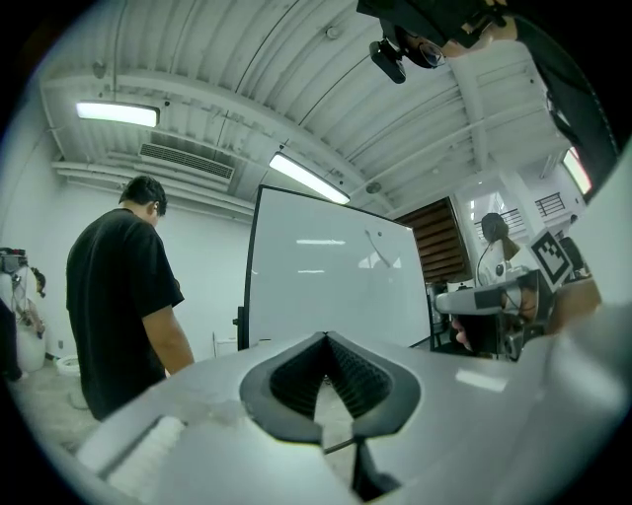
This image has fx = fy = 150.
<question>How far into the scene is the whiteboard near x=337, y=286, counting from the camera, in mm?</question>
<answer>The camera is 686 mm from the whiteboard near x=337, y=286.</answer>
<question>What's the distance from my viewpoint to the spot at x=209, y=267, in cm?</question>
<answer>Roughly 182.4 cm from the viewpoint.</answer>
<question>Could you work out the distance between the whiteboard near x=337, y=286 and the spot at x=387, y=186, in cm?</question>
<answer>The distance is about 217.1 cm.</answer>
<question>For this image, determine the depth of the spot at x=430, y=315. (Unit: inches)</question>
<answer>Its depth is about 36.3 in.</answer>
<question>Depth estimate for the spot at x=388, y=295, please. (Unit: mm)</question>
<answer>Its depth is about 803 mm.</answer>
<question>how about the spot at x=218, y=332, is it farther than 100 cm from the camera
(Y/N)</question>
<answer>Y</answer>
